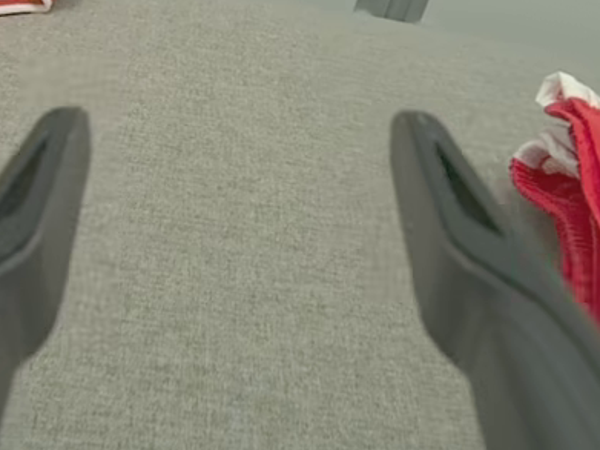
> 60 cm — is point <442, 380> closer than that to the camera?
Yes
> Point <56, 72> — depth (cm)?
32.5 cm
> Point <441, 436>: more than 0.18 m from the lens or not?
Yes
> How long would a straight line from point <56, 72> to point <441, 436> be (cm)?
21.7 cm
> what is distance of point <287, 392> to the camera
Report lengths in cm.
23.8 cm
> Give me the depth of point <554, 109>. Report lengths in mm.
302 mm
